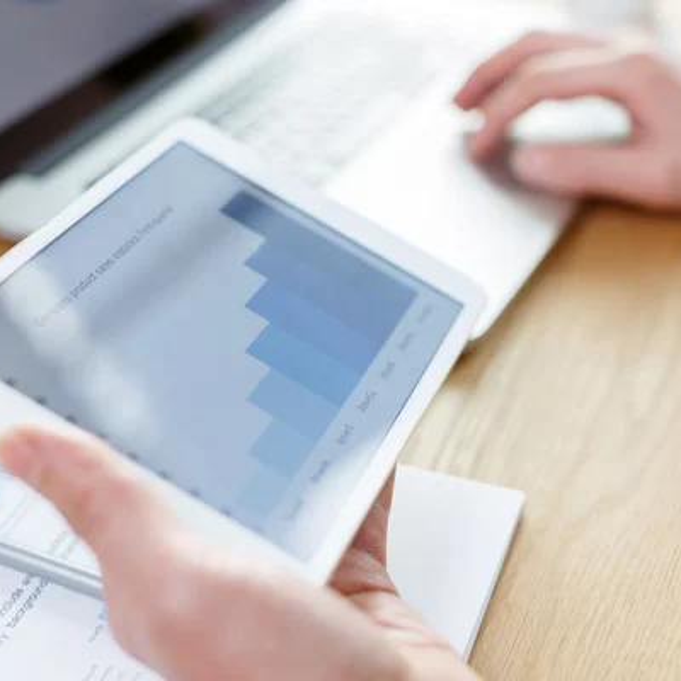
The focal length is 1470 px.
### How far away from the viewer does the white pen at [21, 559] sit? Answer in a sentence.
From where the picture was taken, the white pen at [21, 559] is about 0.62 m away.

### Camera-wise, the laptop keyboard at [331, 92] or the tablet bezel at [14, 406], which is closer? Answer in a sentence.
Of the laptop keyboard at [331, 92] and the tablet bezel at [14, 406], the lower depth value goes to the tablet bezel.

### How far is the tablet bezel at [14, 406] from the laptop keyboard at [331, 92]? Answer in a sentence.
The distance from the tablet bezel at [14, 406] to the laptop keyboard at [331, 92] is 0.46 m.

